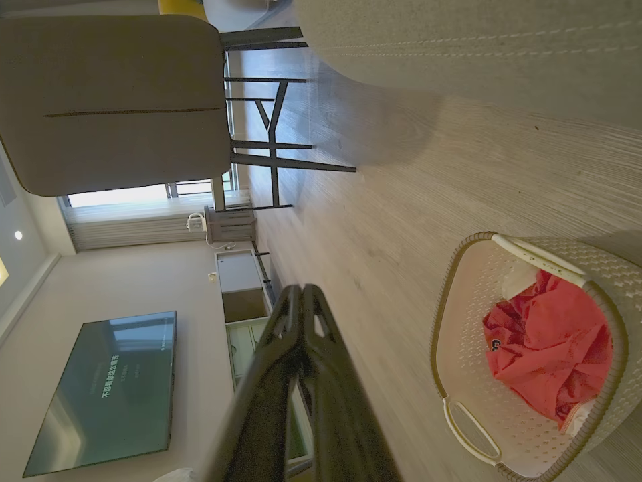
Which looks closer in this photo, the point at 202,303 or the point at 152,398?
the point at 152,398

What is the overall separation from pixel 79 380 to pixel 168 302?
35.51 inches

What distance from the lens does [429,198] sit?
75.6 cm

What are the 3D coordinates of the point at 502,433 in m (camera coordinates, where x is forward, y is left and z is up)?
(0.466, -0.252, -0.267)

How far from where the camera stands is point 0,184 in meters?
2.746

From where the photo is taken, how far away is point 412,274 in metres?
0.853

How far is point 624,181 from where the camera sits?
1.313 ft

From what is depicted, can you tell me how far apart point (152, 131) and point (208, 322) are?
210.9 centimetres

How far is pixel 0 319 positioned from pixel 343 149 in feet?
11.042

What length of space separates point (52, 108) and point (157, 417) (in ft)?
6.007

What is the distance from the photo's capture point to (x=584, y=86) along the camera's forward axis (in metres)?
0.154

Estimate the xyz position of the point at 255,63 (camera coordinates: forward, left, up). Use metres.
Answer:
(2.247, 0.458, 1.247)

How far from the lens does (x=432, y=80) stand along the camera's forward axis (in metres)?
0.259

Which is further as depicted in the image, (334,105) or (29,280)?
(29,280)

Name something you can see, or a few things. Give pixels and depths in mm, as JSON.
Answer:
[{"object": "basket", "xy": [640, 300], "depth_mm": 315}]

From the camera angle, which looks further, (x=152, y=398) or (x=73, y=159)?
(x=152, y=398)

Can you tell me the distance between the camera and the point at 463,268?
1.573 feet

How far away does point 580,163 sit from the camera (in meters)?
0.446
